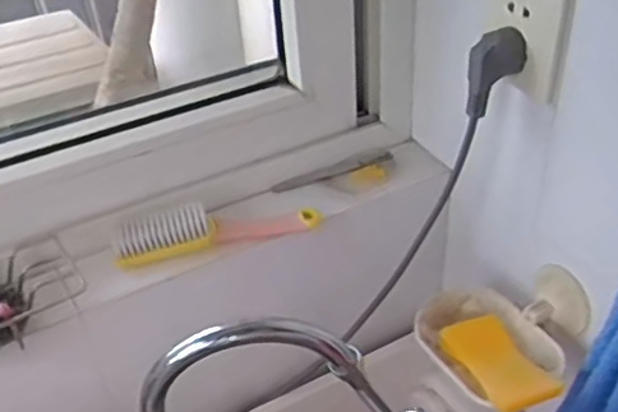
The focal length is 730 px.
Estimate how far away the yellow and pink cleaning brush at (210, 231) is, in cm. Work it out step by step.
Edges: (114, 254), (315, 209)
Real span across the view ≈ 18.3 cm
Apparent span = √((315 - 114)² + (254 - 209)²) = 206 px
Distance = focal length × real span / apparent span = 730 × 18.3 / 206 = 64.8 cm
